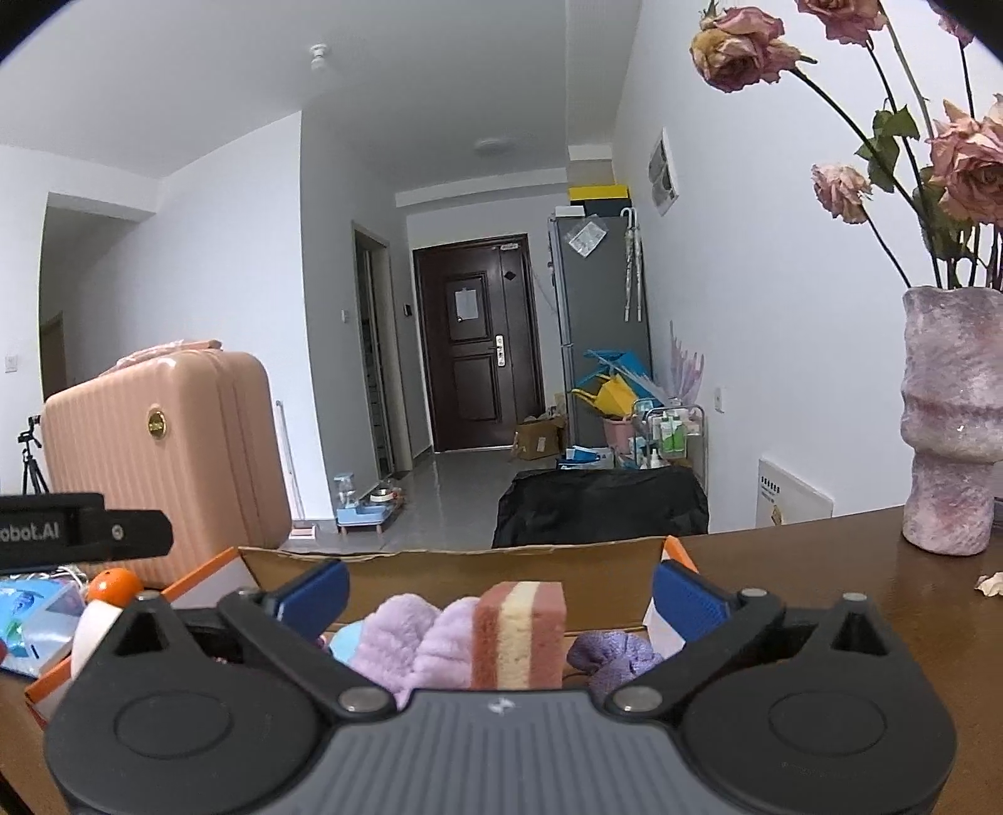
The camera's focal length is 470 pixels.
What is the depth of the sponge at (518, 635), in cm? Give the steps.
Actual span ~ 3.1 cm
Edges: (472, 634), (563, 637)
Span in pixels = sqrt((563 - 472)**2 + (637 - 634)**2) = 91 px
Distance from the camera = focal length * actual span / span in pixels = 470 * 3.1 / 91 = 16.0 cm
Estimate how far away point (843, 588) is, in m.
0.28
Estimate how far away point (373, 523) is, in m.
2.75
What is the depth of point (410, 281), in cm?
433.1
